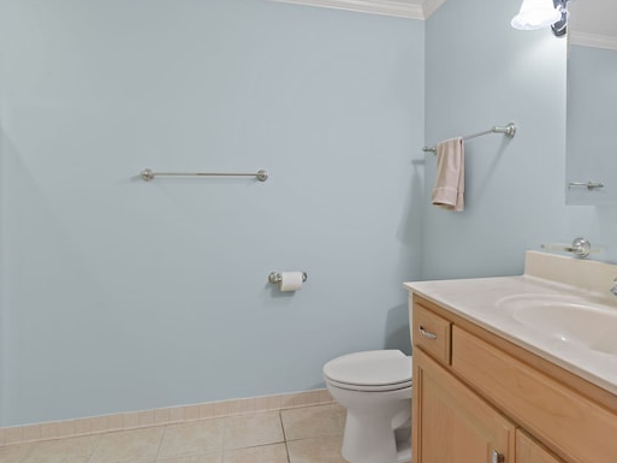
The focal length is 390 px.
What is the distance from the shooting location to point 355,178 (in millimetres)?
2219

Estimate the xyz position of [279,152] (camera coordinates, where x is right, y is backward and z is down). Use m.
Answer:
(-0.15, -2.13, -0.43)

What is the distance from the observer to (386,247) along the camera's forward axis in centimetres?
228

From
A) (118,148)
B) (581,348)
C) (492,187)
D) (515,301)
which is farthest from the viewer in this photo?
(118,148)

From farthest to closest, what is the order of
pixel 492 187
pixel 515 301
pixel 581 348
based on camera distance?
pixel 492 187, pixel 515 301, pixel 581 348

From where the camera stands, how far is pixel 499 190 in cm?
162

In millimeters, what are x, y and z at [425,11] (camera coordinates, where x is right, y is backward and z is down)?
(672, -2193, -1264)

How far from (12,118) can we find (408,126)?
1.98 meters

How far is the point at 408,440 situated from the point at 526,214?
45.4 inches

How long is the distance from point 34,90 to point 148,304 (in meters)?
1.14

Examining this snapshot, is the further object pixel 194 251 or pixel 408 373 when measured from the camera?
pixel 194 251

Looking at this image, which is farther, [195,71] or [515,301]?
[195,71]

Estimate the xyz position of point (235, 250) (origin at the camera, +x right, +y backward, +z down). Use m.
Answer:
(-0.39, -2.12, 0.10)

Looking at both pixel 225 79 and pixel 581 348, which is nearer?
pixel 581 348

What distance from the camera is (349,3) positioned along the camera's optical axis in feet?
6.98

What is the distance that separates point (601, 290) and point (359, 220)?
1269 millimetres

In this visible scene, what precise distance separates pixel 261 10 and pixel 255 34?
0.44 ft

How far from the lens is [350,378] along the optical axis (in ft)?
5.48

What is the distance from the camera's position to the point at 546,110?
1.36 m

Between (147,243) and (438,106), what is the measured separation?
5.57 feet

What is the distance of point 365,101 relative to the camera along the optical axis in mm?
2200

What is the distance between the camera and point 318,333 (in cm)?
223

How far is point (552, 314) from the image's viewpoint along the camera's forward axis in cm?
108
